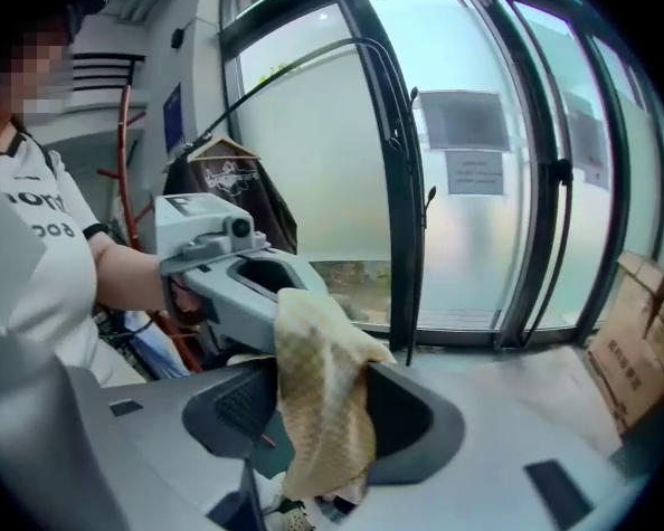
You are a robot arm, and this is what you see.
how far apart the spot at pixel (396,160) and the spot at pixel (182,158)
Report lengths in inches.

35.8

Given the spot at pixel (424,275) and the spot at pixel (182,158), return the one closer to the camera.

spot at pixel (182,158)

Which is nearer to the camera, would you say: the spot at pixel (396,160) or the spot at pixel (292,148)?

spot at pixel (396,160)

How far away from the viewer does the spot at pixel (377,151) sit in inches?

30.3

